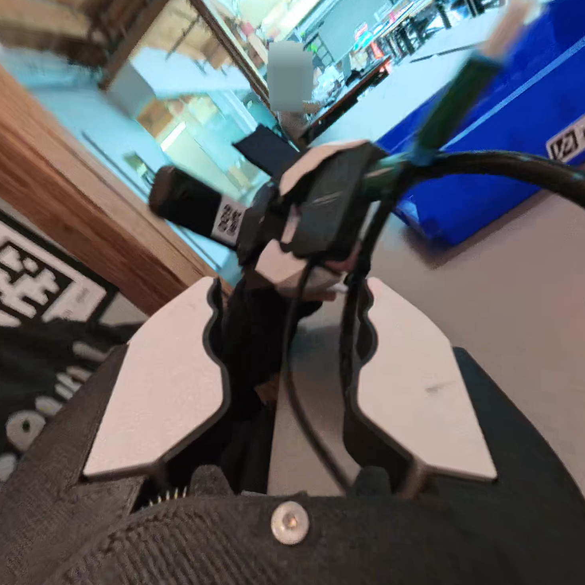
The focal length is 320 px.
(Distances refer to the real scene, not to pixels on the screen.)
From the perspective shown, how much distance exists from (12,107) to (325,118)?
2.543 metres

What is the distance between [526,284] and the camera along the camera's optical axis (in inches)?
10.30

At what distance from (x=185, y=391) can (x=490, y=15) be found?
4.610 feet

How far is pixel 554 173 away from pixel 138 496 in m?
0.115

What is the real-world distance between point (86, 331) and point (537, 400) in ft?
1.643

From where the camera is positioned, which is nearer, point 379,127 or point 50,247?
point 50,247

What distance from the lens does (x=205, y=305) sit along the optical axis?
107 mm

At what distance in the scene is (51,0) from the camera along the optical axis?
11.795ft

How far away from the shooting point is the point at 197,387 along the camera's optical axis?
0.077 m

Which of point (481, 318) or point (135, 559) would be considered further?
point (481, 318)

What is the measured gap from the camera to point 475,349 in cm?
24.9

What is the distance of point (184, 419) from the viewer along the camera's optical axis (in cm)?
6.9

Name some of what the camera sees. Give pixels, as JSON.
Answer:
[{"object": "cable", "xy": [528, 170]}]

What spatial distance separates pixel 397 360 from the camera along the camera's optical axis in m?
0.085

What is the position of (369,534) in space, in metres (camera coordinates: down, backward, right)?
(0.037, -0.048, 0.012)

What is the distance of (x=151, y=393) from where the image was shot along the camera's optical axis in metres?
0.075

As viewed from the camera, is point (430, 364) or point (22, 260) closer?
point (430, 364)

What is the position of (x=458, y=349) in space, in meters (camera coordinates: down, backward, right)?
(0.016, -0.090, 0.046)
